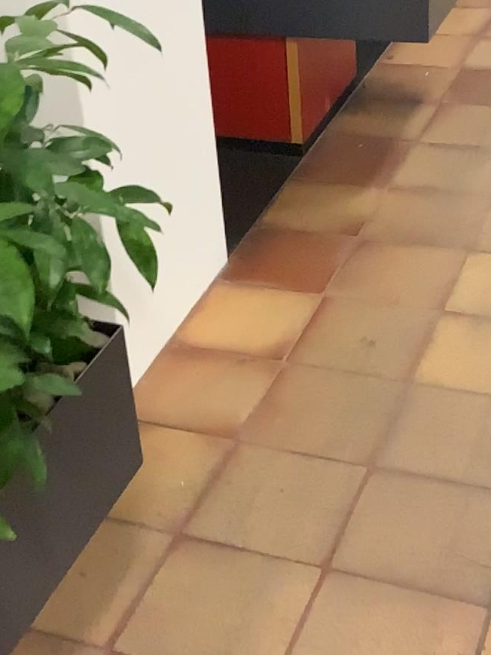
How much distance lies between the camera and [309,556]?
6.14 ft

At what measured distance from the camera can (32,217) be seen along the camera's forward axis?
1.17 m

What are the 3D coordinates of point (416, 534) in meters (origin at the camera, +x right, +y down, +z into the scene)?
(0.27, 0.32, 1.89)

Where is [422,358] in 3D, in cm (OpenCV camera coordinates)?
(34, 6, 229)

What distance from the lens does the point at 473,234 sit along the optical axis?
8.75 ft

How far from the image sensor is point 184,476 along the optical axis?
205cm

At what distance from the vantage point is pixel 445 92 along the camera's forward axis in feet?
10.8

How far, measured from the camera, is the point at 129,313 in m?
2.25

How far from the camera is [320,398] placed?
2208 millimetres

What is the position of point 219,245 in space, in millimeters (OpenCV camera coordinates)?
(-59, -182, 2651)

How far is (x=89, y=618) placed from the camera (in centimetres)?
180

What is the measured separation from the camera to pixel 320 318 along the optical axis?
2.43 m
